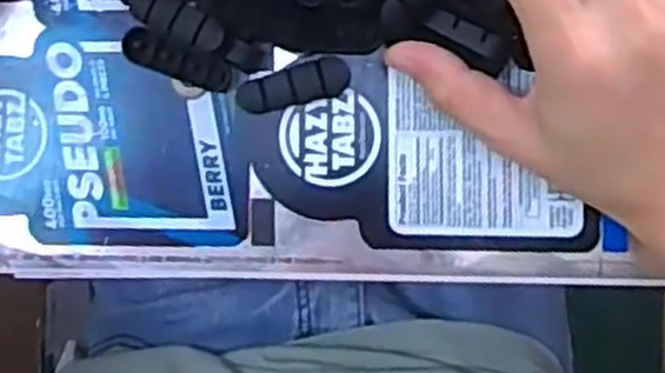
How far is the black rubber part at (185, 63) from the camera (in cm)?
38.3
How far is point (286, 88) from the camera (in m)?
0.37
